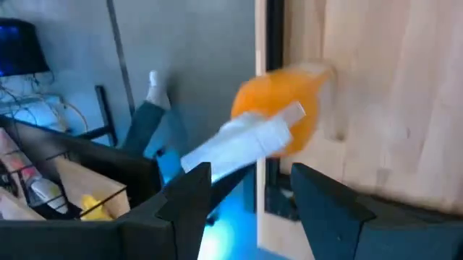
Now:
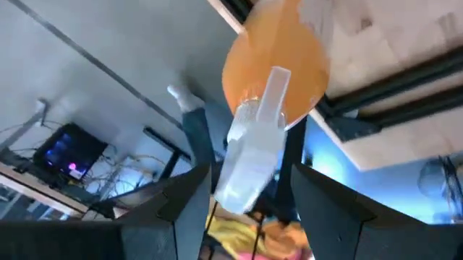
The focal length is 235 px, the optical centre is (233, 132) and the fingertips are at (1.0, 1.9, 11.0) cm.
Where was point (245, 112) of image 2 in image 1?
[249, 118]
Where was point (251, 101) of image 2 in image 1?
[253, 115]
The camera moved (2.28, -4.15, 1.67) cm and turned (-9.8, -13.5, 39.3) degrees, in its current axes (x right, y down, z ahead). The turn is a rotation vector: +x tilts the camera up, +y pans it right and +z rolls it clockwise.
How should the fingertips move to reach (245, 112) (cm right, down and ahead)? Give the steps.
In image 1: (249, 118)
Lens distortion: small
Corrected for the turn = (249, 118) rotated by (9.8, 13.5, -39.3) degrees = (276, 52)
Disparity in y = 52 - 112 = -60 px
Pixels from centre = 52 - 132 = -80 px
Depth = (focal length · move down - pixels from centre · move ahead) / disparity = (235 · (-4.15) - (-80) · 1.67) / (-60) = (-975.25 - (-133.6)) / (-60) = -841.65 / (-60) = 14.0 cm
Right of the camera = (x - centre x) · depth / focal length = (245 - 233) · 14.0 / 235 = 0.7 cm
Down from the camera = (y - centre y) · depth / focal length = (112 - 132) · 14.0 / 235 = -1.2 cm
Offset = (right, down, depth) - fingertips = (0.7, -1.2, 14.0) - (1.0, 1.9, 11.0) = (-0.3, -3.1, 3.0) cm
If I closed now, would that point be between the fingertips? no
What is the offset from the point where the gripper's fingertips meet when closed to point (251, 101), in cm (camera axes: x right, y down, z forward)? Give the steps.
In image 1: (253, 115)
Lens distortion: small
Corrected for the turn = (253, 115) rotated by (9.8, 13.5, -39.3) degrees = (277, 46)
Disparity in y = 46 - 101 = -55 px
Pixels from centre = 46 - 132 = -86 px
Depth = (focal length · move down - pixels from centre · move ahead) / disparity = (235 · (-4.15) - (-86) · 1.67) / (-55) = (-975.25 - (-143.62)) / (-55) = -831.63 / (-55) = 15.1 cm
Right of the camera = (x - centre x) · depth / focal length = (251 - 233) · 15.1 / 235 = 1.2 cm
Down from the camera = (y - centre y) · depth / focal length = (101 - 132) · 15.1 / 235 = -2.0 cm
Offset = (right, down, depth) - fingertips = (1.2, -2.0, 15.1) - (1.0, 1.9, 11.0) = (0.2, -3.9, 4.1) cm
If I closed now, would that point be between the fingertips? no
